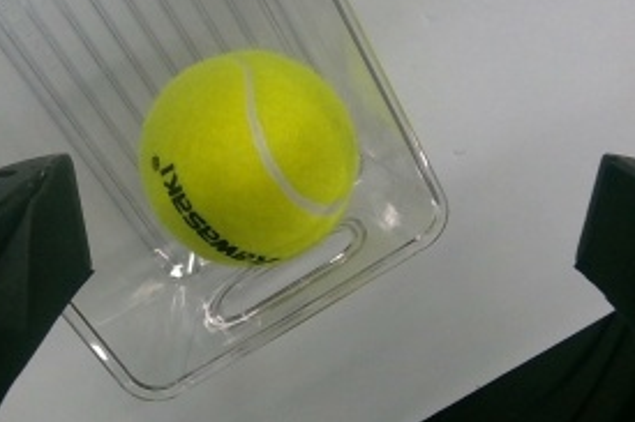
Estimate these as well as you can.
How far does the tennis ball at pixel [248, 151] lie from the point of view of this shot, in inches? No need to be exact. approximately 5 inches
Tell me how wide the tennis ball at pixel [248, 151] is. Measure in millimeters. approximately 60 millimeters
